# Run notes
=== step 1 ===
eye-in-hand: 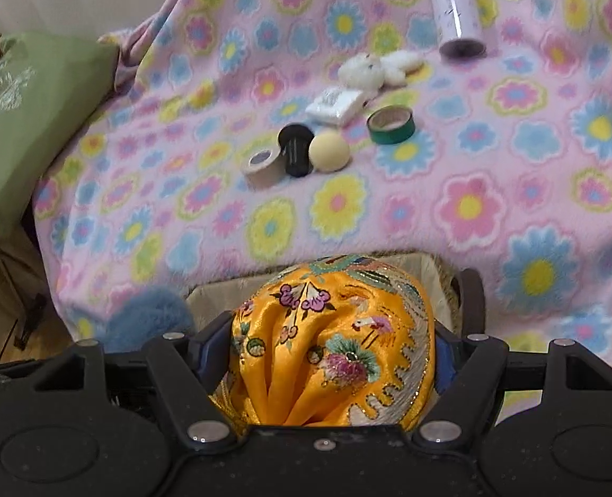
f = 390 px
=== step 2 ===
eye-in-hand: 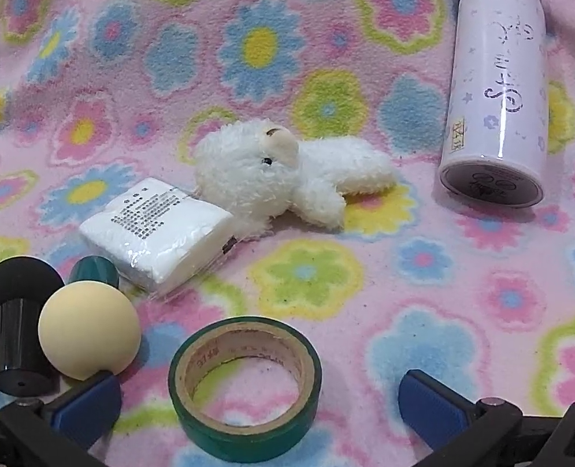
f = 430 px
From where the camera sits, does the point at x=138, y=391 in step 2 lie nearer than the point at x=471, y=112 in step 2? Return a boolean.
true
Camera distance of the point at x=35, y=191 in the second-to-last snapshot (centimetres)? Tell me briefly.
Roughly 52.0 centimeters.
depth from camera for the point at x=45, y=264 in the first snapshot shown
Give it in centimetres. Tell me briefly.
52.8 centimeters, roughly.
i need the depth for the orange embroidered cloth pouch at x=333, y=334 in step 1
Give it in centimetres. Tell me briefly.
10.9 centimeters.
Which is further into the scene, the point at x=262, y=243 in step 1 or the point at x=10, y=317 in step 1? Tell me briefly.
The point at x=10, y=317 in step 1, by depth.
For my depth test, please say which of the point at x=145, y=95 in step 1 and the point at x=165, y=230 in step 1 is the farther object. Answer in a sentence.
The point at x=145, y=95 in step 1 lies farther out.
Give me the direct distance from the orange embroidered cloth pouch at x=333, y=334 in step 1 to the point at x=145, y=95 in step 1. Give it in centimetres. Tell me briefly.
Approximately 70.1 centimeters.
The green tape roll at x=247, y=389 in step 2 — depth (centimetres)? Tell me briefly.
Roughly 14.2 centimeters from the viewpoint.
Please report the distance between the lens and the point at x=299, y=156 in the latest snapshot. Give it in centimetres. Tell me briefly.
Roughly 21.4 centimeters.
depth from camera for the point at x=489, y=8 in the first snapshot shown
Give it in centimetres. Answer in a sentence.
The camera is 42.8 centimeters from the point at x=489, y=8 in the first snapshot shown.
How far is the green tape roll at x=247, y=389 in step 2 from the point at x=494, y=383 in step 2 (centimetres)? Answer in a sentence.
That's roughly 9.0 centimeters.
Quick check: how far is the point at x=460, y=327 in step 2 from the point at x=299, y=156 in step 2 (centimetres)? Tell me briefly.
Somewhere around 11.2 centimeters.
